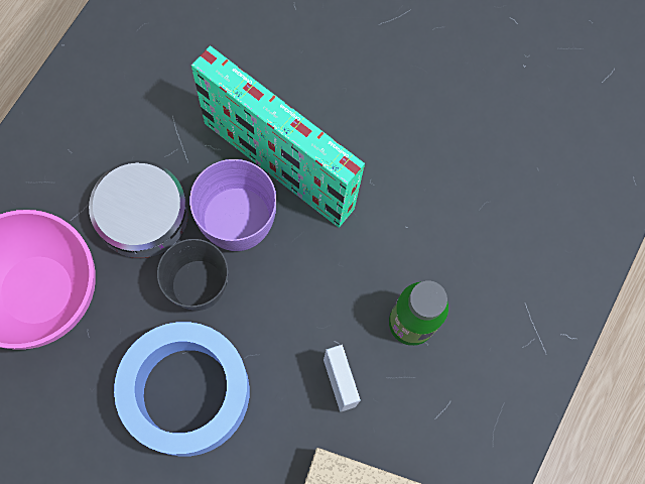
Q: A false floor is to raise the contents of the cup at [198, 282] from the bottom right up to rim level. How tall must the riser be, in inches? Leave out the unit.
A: 1.9
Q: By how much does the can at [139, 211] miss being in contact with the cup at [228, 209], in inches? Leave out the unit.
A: 0.4
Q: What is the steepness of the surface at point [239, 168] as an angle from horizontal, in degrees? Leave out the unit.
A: 87
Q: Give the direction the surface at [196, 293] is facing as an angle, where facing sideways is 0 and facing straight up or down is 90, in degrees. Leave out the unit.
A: 90
